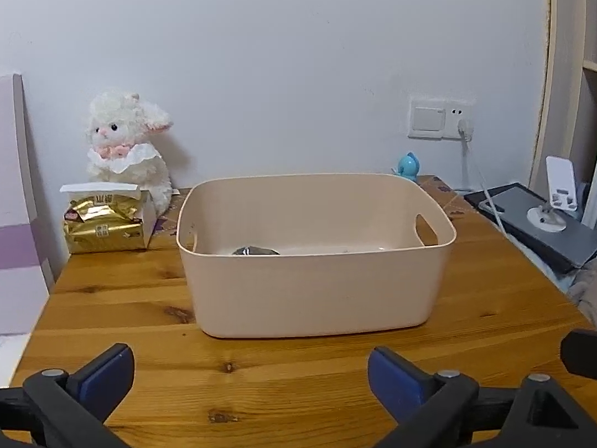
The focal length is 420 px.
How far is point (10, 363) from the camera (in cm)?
72.7
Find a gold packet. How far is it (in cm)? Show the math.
Pixel: (108, 216)
Edges: (107, 182), (111, 250)
Size in pixels = √((111 - 107)² + (250 - 182)²) = 68 px
Physical size ≈ 10.4 cm
Depth = focal length × physical size / size in pixels = 420 × 10.4 / 68 = 64.2 cm
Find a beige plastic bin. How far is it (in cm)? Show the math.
Pixel: (351, 266)
Edges: (182, 261), (450, 248)
Size in pixels = √((450 - 182)² + (261 - 248)²) = 268 px
Physical size ≈ 26.0 cm
Depth = focal length × physical size / size in pixels = 420 × 26.0 / 268 = 40.7 cm
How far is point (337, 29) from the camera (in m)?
0.692
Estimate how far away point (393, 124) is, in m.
0.802
